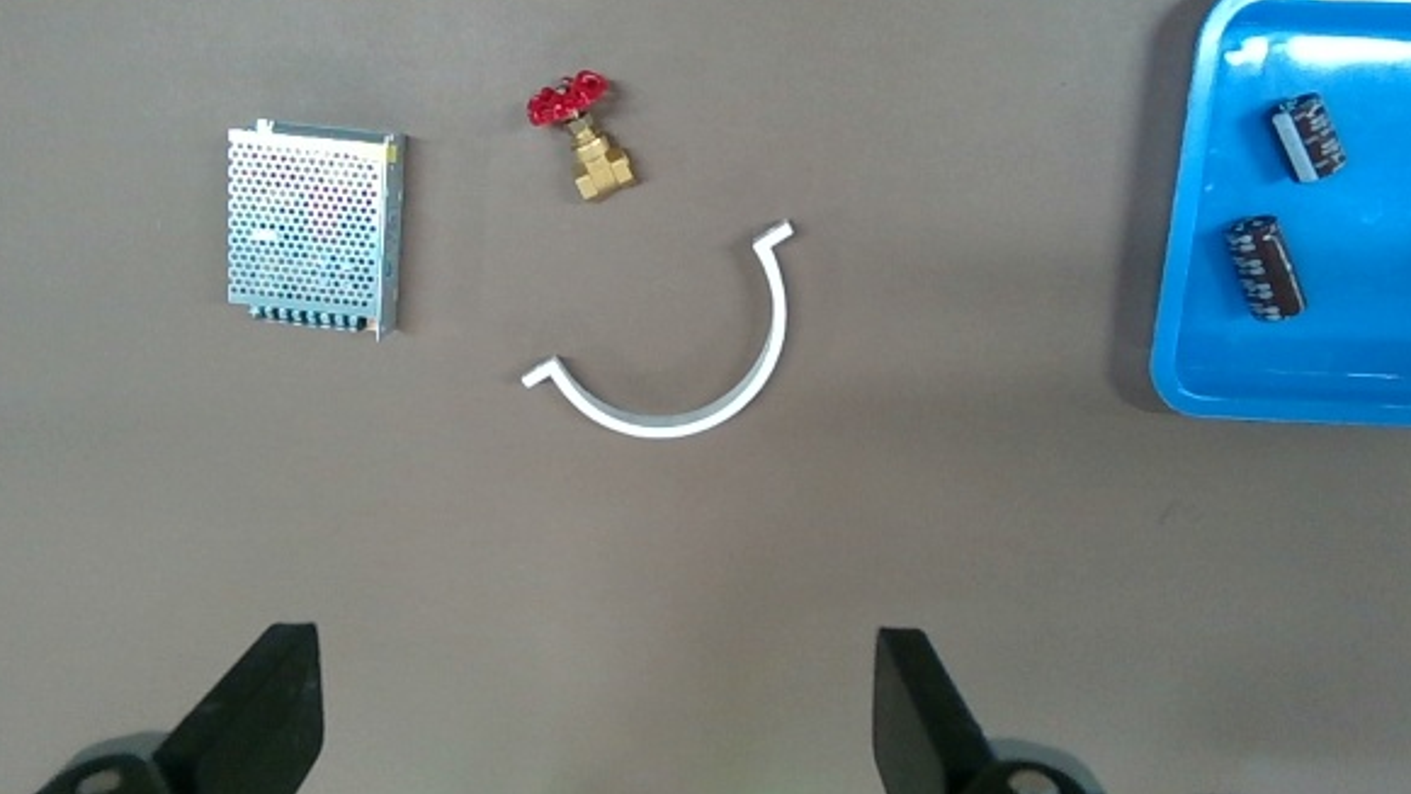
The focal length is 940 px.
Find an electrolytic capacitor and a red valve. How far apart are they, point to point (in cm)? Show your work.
Electrolytic capacitor: at (1256, 241), depth: about 57.2 cm
Red valve: at (554, 105), depth: about 56.2 cm
Difference across the image: about 43.6 cm
Depth difference = 57.2 - 56.2 = 1.0 cm
Distance = sqrt(difference across the image^2 + depth difference^2) = sqrt(43.6^2 + 1.0^2) = 43.6 cm
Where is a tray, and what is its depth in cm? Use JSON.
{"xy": [1276, 40], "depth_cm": 56.9}
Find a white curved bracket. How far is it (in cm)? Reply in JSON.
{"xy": [700, 421], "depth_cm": 61.4}
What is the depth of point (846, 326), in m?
0.620
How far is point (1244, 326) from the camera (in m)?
0.607
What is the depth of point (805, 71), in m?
0.588
